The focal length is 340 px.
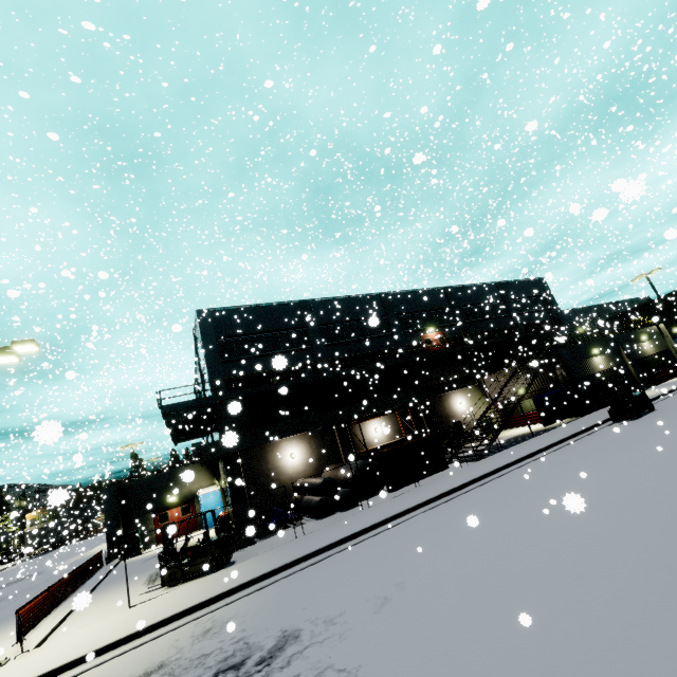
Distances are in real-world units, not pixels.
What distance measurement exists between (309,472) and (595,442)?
16634mm

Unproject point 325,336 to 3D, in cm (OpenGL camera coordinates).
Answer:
(-110, 13, -2822)

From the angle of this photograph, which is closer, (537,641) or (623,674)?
(623,674)

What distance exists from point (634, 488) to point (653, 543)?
3575mm

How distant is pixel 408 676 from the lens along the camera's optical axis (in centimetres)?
498

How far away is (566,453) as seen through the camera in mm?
15656

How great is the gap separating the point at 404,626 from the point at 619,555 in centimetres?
425

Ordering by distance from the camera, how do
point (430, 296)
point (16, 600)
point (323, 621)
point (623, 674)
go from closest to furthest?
point (623, 674)
point (323, 621)
point (16, 600)
point (430, 296)

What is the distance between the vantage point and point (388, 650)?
18.7ft

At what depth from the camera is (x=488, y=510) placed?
438 inches

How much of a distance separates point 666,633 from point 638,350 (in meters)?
34.2

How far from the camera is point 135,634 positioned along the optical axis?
30.2 feet

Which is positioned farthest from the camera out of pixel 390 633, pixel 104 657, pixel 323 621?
pixel 104 657

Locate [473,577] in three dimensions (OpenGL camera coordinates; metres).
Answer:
(2.88, -5.10, -7.23)

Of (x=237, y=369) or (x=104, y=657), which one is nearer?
(x=104, y=657)

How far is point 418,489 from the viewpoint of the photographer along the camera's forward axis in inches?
643

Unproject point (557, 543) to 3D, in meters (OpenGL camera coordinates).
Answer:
(4.89, -4.56, -7.55)

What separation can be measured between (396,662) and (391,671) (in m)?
0.18

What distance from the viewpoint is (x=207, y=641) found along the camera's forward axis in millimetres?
7992

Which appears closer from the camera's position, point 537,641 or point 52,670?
point 537,641

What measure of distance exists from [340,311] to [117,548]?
24.2 m

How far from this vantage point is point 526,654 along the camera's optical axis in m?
4.71

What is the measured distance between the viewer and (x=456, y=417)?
98.2 feet
